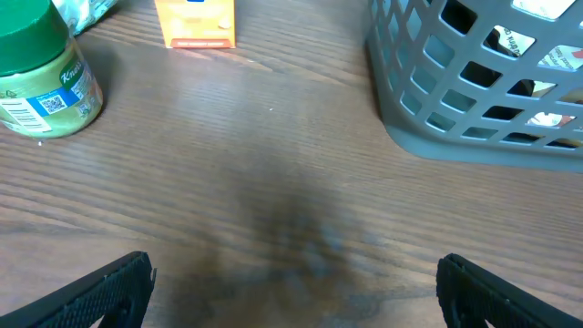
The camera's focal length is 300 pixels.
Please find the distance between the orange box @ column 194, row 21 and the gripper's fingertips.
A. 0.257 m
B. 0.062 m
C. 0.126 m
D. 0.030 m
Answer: A
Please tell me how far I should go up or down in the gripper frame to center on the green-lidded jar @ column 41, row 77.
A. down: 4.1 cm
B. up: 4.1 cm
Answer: B
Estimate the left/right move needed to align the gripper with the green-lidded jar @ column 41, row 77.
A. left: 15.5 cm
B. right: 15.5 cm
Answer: A
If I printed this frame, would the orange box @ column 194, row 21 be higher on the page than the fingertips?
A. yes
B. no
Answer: A
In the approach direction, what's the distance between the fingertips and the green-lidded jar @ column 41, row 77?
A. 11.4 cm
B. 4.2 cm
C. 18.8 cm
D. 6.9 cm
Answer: A
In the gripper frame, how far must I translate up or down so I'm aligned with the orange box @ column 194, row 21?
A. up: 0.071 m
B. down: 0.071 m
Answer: A
